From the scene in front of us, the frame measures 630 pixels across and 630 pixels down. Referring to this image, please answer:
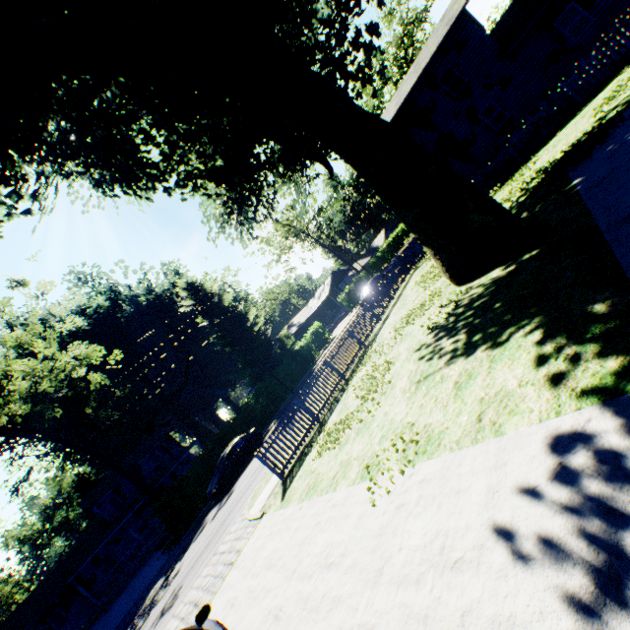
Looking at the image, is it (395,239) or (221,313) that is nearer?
(221,313)

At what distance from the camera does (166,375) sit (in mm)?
56281

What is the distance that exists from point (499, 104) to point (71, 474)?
90132 millimetres

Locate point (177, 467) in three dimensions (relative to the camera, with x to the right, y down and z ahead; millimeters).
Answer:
(-17506, 19388, 40156)

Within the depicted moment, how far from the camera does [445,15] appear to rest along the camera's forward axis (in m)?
21.5

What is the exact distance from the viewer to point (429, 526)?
3701 mm

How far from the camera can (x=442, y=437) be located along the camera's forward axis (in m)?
4.77

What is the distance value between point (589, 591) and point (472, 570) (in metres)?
1.00

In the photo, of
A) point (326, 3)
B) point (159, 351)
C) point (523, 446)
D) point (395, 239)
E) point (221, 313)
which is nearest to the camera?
point (523, 446)

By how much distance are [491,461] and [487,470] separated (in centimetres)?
12

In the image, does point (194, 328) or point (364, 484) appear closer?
point (364, 484)

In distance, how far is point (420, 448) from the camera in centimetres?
504

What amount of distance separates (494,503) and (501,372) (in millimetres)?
2079

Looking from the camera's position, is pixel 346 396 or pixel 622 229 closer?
pixel 622 229

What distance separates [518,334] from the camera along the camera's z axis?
5078mm

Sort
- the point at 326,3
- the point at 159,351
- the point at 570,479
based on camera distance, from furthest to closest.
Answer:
the point at 159,351 → the point at 326,3 → the point at 570,479

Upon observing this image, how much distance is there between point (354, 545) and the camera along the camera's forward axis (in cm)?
463

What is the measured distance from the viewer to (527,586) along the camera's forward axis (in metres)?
2.43

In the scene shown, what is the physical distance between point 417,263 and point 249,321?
74.3 feet

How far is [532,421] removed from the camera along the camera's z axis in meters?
3.55

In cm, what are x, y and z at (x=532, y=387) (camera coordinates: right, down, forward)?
(272, 91, 395)

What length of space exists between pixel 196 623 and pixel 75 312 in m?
54.9

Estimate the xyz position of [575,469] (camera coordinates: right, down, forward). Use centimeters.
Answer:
(229, 136, 277)
